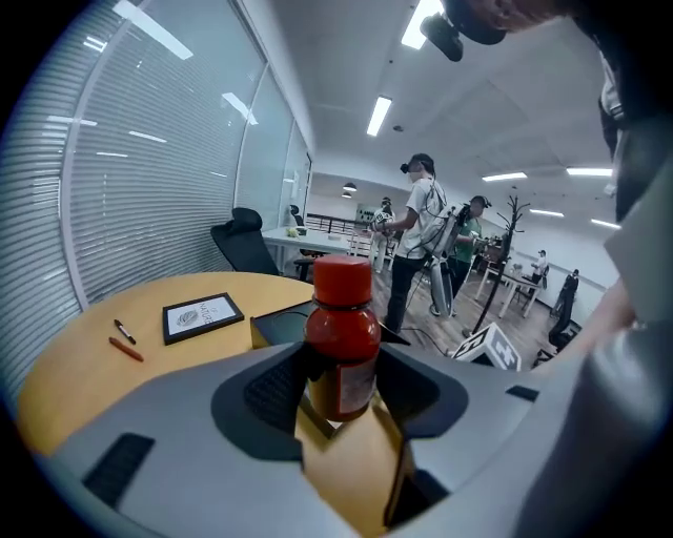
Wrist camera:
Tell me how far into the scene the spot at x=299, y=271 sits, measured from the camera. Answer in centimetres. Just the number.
277.3
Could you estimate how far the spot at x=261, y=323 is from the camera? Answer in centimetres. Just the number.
28.1
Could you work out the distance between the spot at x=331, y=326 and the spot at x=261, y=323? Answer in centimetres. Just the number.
25.3
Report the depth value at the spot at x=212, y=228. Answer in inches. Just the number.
30.6
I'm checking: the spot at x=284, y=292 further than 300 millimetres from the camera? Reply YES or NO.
YES.
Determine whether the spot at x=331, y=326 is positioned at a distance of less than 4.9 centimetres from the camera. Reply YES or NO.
NO.
